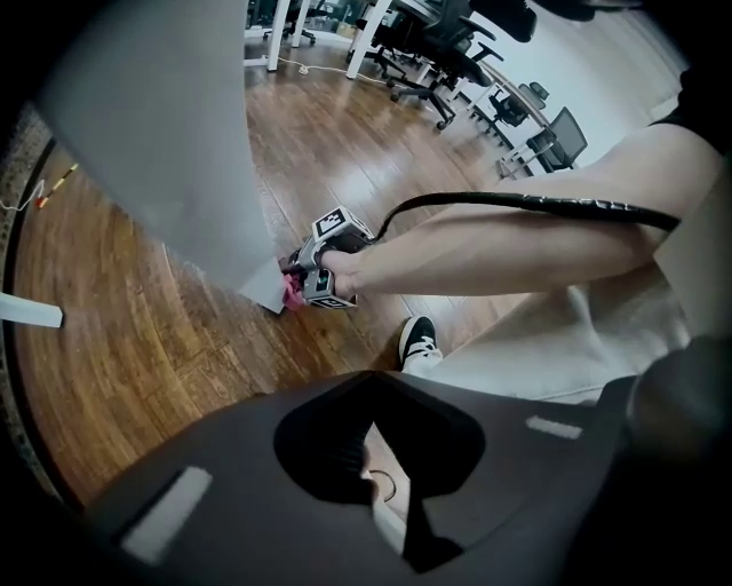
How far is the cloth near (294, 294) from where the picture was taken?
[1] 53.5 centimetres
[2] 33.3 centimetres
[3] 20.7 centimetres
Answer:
2
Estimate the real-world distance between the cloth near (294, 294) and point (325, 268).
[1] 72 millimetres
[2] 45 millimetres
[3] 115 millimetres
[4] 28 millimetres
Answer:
3
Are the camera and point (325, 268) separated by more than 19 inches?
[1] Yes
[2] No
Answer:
2
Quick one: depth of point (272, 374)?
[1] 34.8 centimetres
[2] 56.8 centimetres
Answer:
1
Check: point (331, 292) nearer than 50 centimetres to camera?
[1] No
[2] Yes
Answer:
2
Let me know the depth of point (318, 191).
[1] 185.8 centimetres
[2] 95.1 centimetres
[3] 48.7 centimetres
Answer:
3
